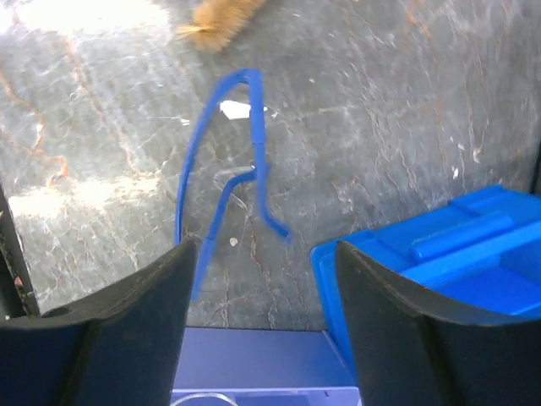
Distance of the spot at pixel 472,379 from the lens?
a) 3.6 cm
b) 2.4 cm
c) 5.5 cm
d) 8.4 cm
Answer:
c
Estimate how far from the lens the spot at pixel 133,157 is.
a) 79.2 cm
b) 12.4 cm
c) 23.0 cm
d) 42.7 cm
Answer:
c
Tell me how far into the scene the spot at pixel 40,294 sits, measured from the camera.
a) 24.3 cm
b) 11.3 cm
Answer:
a
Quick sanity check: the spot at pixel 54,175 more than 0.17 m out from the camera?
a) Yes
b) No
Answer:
a
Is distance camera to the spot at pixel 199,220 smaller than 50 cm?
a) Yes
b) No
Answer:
a
